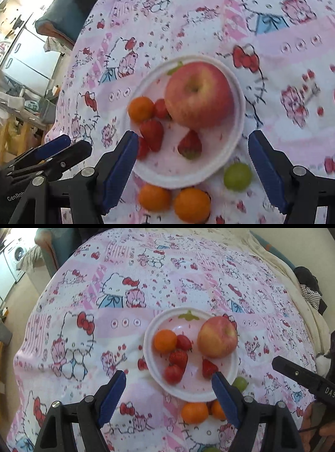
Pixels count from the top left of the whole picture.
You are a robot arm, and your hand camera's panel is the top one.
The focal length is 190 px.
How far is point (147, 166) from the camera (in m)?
0.25
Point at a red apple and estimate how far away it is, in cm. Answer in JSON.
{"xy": [199, 93], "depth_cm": 21.0}
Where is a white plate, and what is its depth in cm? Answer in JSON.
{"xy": [231, 144], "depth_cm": 20.7}
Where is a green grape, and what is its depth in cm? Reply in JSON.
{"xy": [238, 175], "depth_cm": 18.0}
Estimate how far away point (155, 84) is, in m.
0.32
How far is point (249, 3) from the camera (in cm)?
28.6
